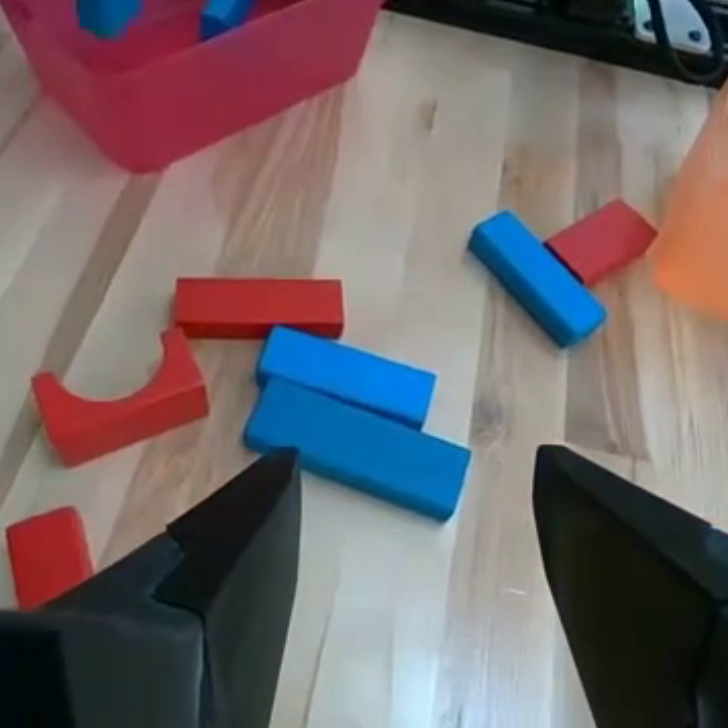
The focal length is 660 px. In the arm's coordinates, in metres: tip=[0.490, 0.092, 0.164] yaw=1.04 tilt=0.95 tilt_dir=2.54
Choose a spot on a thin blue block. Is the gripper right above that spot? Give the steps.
Thin blue block: at (378, 384)
Spot straight below the gripper: (335, 657)
Offset right in the image ≈ 0.014 m
Offset up in the image ≈ 0.106 m
Image right, in the arm's axes = (cos(yaw), sin(yaw)) = (cos(1.04), sin(1.04)) = (0.506, 0.862)
Image up, in the arm's axes = (-sin(yaw), cos(yaw)) = (-0.862, 0.506)
Move = offset right × image right + offset up × image up = 0.014 × (0.506, 0.862) + 0.106 × (-0.862, 0.506) = (-0.084, 0.066) m
Goal = tip + move = (0.490, 0.092) + (-0.084, 0.066) = (0.406, 0.158) m
Distance to move = √((-0.084)² + 0.066²) = 0.107 m
Lined up (within 0.02 m)? 0.107 ≥ 0.02, so no
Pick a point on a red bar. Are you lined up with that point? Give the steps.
Red bar: at (225, 306)
Spot straight below the gripper: (335, 657)
Offset right in the image ≈ -0.054 m
Offset up in the image ≈ 0.139 m
Image right, in the arm's axes = (cos(yaw), sin(yaw)) = (cos(1.04), sin(1.04)) = (0.506, 0.862)
Image up, in the arm's axes = (-sin(yaw), cos(yaw)) = (-0.862, 0.506)
Move = offset right × image right + offset up × image up = -0.054 × (0.506, 0.862) + 0.139 × (-0.862, 0.506) = (-0.147, 0.024) m
Goal = tip + move = (0.490, 0.092) + (-0.147, 0.024) = (0.343, 0.116) m
Distance to move = √((-0.147)² + 0.024²) = 0.149 m
Lined up (within 0.02 m)? 0.149 ≥ 0.02, so no
